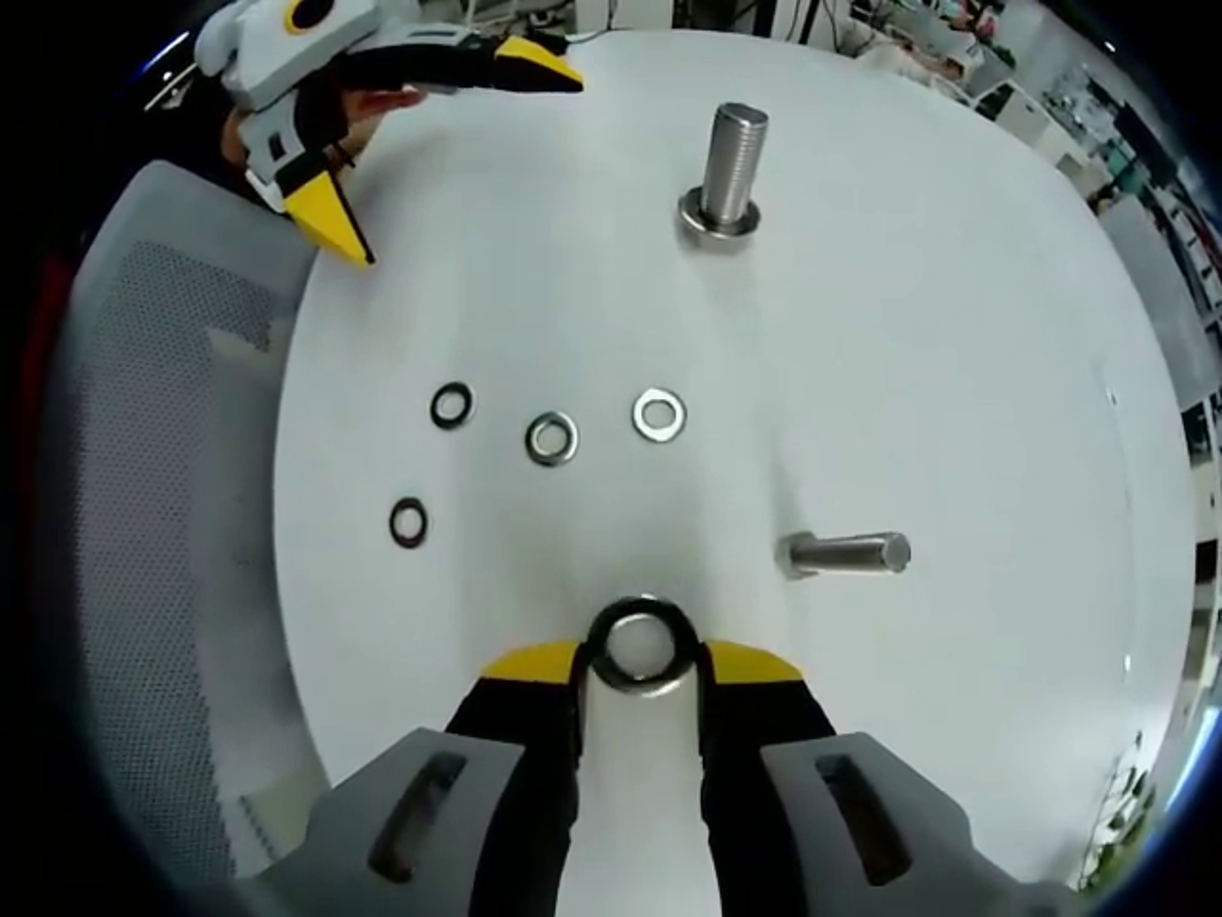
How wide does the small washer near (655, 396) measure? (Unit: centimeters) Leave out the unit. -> 1.8
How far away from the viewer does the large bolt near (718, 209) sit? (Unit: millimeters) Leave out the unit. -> 136
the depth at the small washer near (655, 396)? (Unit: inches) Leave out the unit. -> 5.6
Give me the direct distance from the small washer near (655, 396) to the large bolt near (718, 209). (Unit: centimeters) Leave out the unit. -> 8.3
